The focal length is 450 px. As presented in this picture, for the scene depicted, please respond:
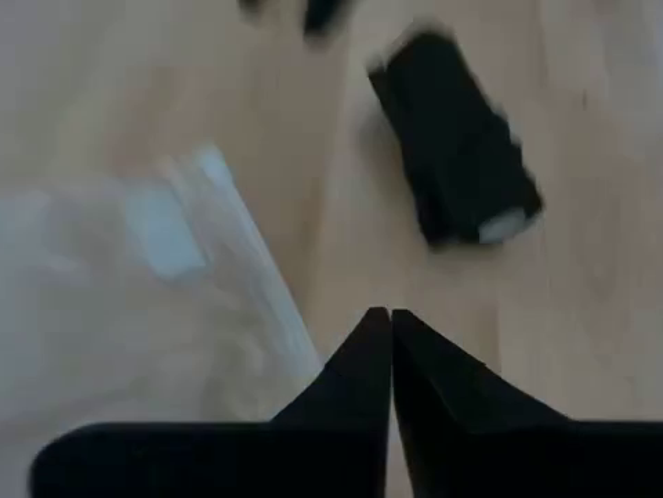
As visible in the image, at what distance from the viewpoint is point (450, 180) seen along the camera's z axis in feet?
0.661

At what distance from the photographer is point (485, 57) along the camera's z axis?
0.282 m

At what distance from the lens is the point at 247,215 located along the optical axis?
212 mm

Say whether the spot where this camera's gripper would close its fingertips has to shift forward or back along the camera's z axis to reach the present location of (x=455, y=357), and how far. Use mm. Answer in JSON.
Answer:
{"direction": "back", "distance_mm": 32}

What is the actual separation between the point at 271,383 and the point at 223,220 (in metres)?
0.078

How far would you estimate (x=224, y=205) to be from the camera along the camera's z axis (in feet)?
0.697

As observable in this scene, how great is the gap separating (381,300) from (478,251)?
0.058m

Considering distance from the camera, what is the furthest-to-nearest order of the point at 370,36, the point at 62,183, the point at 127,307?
the point at 370,36 > the point at 62,183 > the point at 127,307

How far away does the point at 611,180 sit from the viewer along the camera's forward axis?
249mm

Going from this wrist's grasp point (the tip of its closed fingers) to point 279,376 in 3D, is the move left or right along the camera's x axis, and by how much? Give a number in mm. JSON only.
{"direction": "left", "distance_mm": 35}

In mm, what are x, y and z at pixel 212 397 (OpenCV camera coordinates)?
(-46, 57, 174)

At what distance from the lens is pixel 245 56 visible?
25.7 centimetres

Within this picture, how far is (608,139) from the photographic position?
263mm

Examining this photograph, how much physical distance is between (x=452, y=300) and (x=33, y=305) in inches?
6.93

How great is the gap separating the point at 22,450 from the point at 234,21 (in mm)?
238

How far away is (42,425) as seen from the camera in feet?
0.534

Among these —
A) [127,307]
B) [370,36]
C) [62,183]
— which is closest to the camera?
[127,307]

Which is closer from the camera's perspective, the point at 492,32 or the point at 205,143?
the point at 205,143

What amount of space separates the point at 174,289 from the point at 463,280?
5.13 inches

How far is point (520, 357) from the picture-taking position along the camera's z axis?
0.644 ft

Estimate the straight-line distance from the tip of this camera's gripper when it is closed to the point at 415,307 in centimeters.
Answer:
9.5

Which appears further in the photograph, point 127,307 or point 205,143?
point 205,143

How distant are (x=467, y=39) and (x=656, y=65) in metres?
0.139

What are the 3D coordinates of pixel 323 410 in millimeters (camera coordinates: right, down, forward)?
(-1, 22, 60)

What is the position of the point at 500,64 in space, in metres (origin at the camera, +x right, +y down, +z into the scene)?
(0.108, -0.117, 0.280)

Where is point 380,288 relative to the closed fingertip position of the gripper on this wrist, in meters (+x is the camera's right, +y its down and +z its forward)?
(0.008, -0.002, 0.094)

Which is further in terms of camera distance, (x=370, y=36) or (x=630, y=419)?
(x=370, y=36)
